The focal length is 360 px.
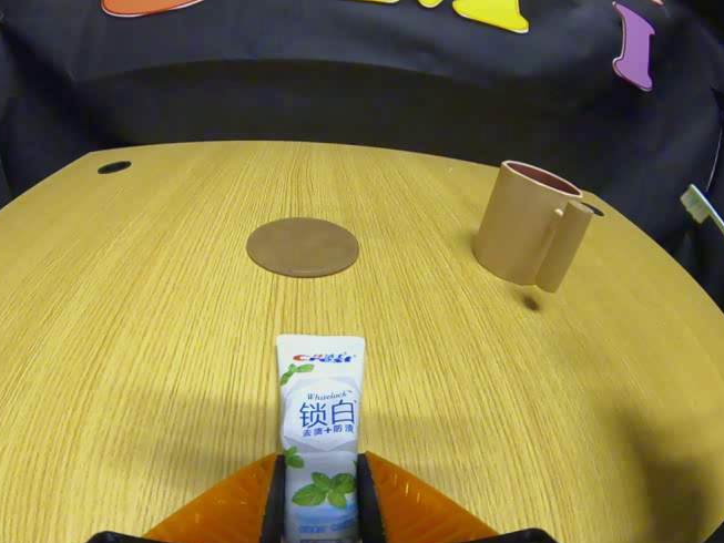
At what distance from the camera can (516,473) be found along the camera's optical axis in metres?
0.143

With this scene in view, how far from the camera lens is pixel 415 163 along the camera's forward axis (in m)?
0.542

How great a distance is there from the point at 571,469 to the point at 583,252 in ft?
1.114

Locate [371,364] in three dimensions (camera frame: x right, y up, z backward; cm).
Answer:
(0.6, -5.9, -19.3)

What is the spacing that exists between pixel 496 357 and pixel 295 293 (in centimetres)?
14.2

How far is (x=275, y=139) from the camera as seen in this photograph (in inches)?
21.93

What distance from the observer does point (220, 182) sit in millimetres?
388

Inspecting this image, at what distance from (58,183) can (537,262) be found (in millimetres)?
618

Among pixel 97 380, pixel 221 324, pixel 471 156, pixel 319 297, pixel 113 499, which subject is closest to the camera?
pixel 113 499

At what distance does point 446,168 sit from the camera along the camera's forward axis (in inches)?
21.60

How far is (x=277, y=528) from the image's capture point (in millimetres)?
78

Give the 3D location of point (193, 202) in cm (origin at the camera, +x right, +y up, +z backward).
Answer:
(-17.3, 8.8, -33.7)

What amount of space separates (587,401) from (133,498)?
0.892 ft

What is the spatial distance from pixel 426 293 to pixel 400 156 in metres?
0.383

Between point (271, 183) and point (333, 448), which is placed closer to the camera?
point (333, 448)

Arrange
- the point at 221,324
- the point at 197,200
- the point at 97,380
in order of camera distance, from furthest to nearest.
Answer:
the point at 197,200 > the point at 221,324 > the point at 97,380

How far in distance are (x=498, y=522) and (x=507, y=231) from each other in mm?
231

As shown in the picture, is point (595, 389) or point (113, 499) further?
point (595, 389)

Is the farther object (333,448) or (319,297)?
(319,297)

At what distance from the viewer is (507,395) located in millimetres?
188

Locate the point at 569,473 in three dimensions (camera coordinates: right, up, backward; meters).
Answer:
(0.123, -0.121, -0.144)

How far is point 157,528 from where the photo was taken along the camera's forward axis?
0.062m

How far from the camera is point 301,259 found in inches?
10.59
